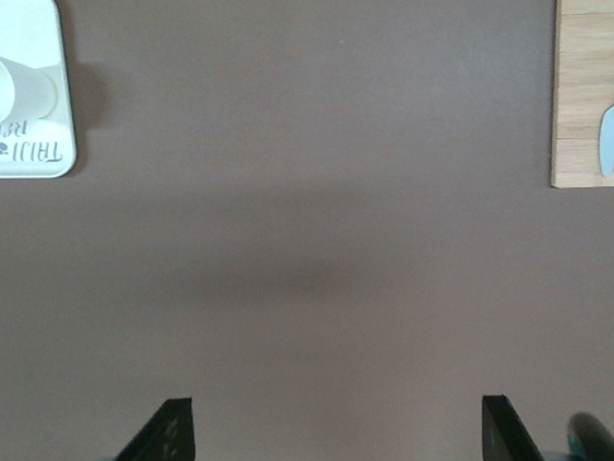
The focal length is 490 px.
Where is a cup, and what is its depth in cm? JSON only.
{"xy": [3, 90], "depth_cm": 54.0}
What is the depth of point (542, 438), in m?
0.639
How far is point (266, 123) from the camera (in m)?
0.574
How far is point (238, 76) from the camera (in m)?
0.565
